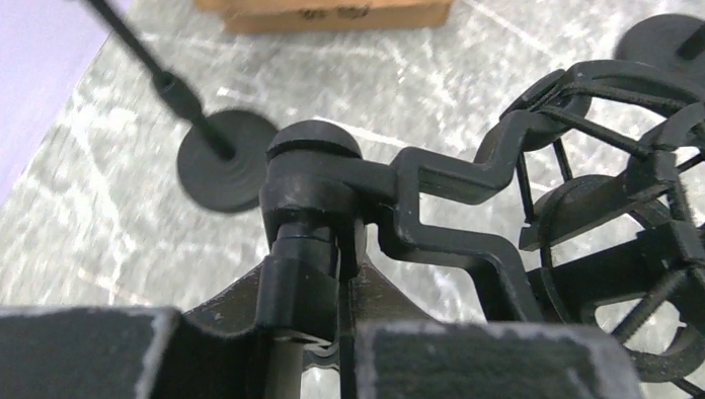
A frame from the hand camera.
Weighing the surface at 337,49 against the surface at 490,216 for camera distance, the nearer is the surface at 490,216.
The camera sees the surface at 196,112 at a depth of 32.6 cm.
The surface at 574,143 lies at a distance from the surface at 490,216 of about 10.9 cm.
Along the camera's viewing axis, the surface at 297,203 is 9.4 cm out.
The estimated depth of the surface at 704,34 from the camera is 39.1 cm.
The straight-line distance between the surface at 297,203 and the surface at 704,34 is 46.8 cm.
